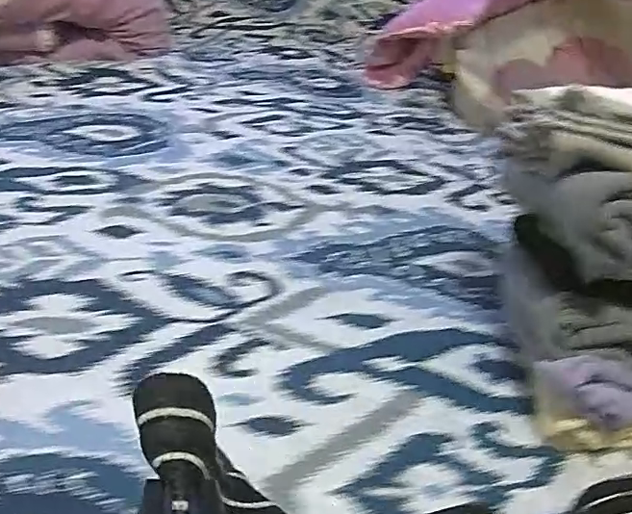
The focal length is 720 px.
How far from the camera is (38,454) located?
32.4cm

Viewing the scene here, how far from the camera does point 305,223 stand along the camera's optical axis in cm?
60.8

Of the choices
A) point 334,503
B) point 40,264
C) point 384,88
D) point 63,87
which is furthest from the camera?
point 384,88

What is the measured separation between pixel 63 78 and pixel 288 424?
71.6 centimetres

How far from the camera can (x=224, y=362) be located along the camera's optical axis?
41.4 cm

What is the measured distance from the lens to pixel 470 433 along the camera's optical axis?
0.394 metres

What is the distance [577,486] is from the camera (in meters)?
0.370

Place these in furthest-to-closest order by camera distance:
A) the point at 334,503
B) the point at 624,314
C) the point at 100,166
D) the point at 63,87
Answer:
1. the point at 63,87
2. the point at 100,166
3. the point at 624,314
4. the point at 334,503

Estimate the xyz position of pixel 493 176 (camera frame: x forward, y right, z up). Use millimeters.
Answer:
(799, 204, 93)

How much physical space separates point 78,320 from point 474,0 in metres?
0.771

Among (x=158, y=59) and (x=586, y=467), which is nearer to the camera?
(x=586, y=467)

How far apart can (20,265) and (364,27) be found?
1119mm

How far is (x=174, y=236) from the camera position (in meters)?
0.557

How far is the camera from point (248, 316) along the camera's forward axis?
1.520 ft

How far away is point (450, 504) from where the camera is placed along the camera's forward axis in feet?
1.124

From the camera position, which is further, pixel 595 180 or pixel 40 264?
pixel 40 264

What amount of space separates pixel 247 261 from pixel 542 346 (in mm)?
228

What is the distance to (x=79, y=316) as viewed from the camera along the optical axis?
0.437m

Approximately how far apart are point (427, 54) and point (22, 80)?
1.951 ft

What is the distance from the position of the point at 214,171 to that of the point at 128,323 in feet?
0.904

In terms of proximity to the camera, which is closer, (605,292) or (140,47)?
(605,292)

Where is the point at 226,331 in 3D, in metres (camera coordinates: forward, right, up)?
(0.443, -0.055, -0.046)

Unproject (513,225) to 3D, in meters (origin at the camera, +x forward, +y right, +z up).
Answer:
(0.464, 0.131, 0.022)
